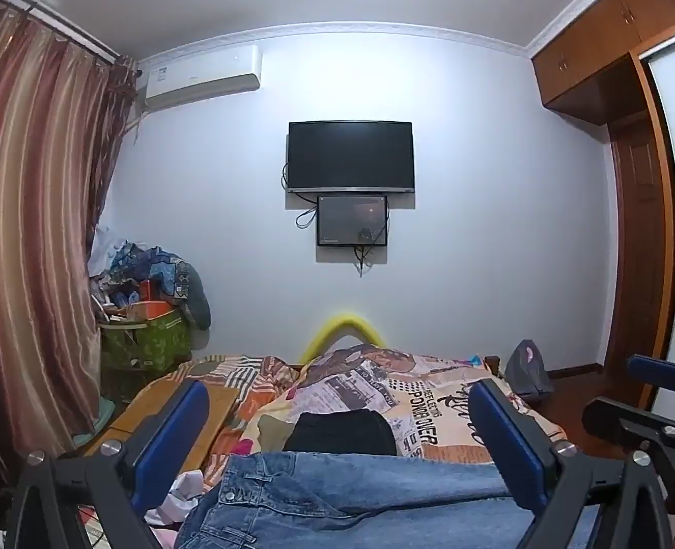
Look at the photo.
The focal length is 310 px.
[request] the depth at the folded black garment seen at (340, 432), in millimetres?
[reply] about 640 millimetres
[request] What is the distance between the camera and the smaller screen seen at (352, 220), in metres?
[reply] about 1.75 metres
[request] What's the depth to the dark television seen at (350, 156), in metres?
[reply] about 1.72 metres
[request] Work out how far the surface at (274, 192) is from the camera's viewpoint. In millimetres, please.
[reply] about 1810 millimetres
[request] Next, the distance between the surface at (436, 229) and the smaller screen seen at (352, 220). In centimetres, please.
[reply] about 52 centimetres
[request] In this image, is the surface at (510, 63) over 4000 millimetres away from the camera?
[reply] nope
